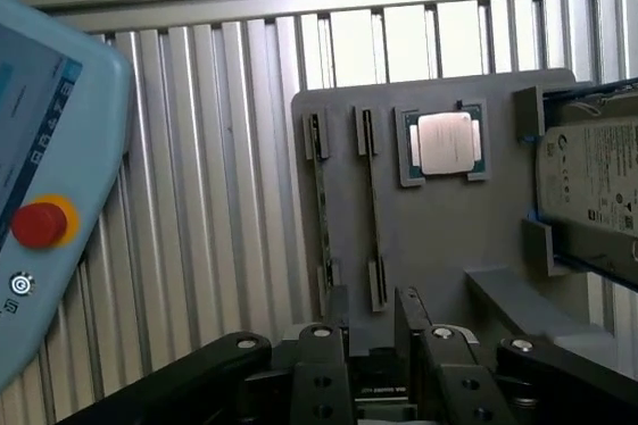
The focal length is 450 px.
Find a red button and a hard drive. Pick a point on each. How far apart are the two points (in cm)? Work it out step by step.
Red button: at (38, 223), depth ≈ 28.4 cm
Hard drive: at (620, 146), depth ≈ 22.7 cm
Gap across the image ≈ 33.9 cm
Depth gap = 28.4 − 22.7 = 5.7 cm
Distance = √(gap across the image² + depth gap²) = √(33.9² + 5.7²) = 34.4 cm
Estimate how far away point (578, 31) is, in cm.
33.1
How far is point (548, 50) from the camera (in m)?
0.332
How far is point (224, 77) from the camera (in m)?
0.340
